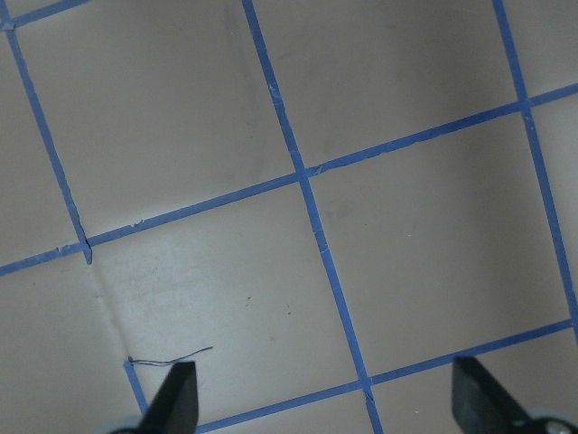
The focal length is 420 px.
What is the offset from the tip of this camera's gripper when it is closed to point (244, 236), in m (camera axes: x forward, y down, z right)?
(0.289, -0.037, -0.062)

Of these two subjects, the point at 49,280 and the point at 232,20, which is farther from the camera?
the point at 49,280

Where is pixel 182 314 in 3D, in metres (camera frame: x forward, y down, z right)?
(0.460, 0.106, -0.118)

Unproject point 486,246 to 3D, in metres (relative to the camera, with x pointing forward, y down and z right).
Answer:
(0.445, 0.031, 0.207)

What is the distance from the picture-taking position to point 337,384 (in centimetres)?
46.7

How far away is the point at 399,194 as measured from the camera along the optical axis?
441 millimetres

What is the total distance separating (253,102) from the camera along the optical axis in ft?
1.421

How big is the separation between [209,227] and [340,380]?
0.222 metres

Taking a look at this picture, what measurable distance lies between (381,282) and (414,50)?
24.2 cm

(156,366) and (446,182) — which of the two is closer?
(446,182)

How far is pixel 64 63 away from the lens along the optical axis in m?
0.432

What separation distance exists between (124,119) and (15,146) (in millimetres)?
120

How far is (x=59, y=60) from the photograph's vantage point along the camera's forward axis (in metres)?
0.432

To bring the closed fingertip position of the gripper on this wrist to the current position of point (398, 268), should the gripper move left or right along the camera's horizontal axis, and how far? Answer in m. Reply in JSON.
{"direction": "right", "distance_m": 0.104}

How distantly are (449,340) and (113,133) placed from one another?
0.422 meters

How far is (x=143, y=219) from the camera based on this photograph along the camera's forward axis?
449 mm

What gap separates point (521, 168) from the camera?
0.435m

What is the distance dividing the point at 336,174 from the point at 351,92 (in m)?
0.085

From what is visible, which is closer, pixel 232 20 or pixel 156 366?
pixel 232 20

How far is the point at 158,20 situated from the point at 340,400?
1.471ft

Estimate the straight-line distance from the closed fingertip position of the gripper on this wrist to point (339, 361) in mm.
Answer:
322

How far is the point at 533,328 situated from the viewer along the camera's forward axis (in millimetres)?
455

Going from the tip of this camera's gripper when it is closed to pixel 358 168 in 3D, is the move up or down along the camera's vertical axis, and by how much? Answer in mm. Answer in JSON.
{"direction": "up", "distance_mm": 108}

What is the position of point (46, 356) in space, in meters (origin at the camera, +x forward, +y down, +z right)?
(0.469, 0.156, -0.274)

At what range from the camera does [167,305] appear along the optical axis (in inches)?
18.09
